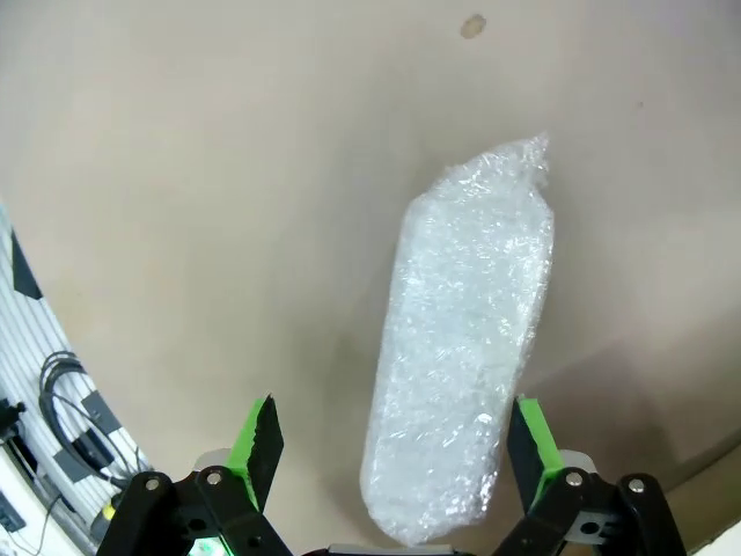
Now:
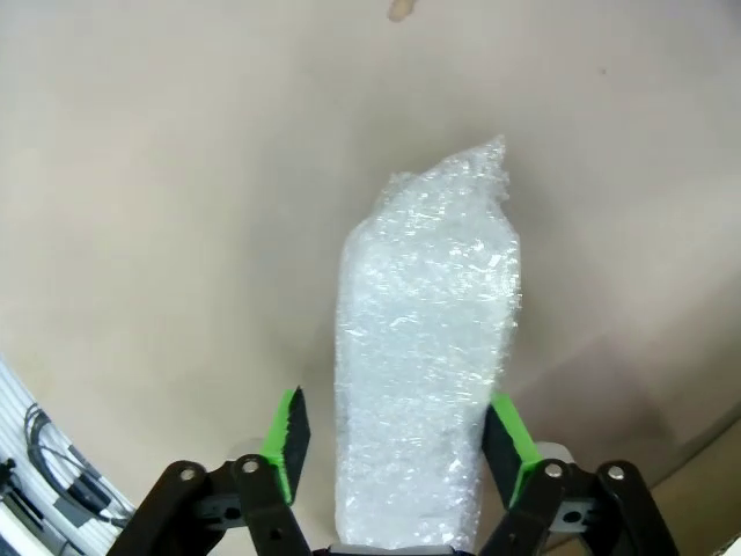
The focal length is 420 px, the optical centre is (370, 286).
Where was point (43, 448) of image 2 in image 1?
[55, 397]
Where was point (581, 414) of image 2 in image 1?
[591, 414]
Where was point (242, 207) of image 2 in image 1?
[310, 177]
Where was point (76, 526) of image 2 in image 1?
[73, 481]
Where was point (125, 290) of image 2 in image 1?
[184, 239]
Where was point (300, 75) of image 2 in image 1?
[379, 69]
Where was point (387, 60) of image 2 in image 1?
[456, 67]
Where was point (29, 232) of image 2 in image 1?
[96, 174]
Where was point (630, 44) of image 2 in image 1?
[668, 79]
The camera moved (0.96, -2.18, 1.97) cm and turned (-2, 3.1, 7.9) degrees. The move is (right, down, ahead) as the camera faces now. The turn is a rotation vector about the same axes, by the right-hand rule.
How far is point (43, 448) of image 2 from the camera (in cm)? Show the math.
Match in image 1: (55, 397)
Lens distortion: too large to triangulate
Estimated depth ~ 43.6 cm
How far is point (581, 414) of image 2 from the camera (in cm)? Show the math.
Match in image 1: (591, 414)
Lens distortion: too large to triangulate
Estimated depth ~ 21.4 cm
